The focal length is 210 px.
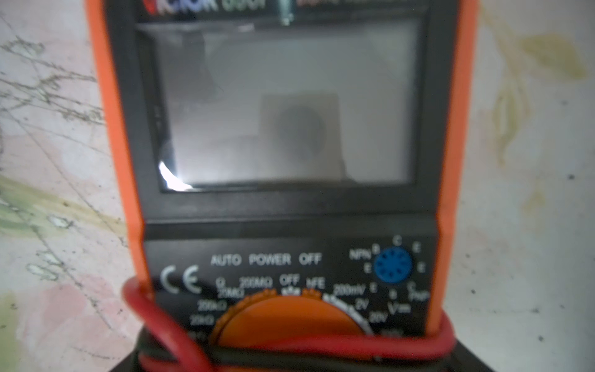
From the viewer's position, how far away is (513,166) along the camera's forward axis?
0.284ft

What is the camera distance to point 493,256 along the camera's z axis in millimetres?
95

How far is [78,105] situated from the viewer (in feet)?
0.28

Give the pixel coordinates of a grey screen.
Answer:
[290,103]

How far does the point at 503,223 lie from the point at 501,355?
69 mm

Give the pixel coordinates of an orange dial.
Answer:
[287,319]

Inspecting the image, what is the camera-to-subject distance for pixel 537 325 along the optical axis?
0.10 m

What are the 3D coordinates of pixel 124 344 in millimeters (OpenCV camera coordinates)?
(-91, 80, 111)

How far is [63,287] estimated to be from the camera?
0.10m

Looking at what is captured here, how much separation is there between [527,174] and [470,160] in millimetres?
25

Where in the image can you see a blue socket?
[393,266]

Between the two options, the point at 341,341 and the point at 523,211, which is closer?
the point at 341,341

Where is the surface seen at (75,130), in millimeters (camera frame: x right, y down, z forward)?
(-91, -21, 87)

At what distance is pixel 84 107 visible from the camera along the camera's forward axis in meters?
0.09

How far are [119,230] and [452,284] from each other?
158mm

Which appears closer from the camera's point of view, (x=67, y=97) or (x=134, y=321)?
(x=67, y=97)

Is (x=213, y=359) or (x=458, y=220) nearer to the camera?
(x=213, y=359)

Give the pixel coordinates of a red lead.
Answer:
(151, 309)

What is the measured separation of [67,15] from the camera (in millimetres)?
78

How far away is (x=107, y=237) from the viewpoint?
97mm
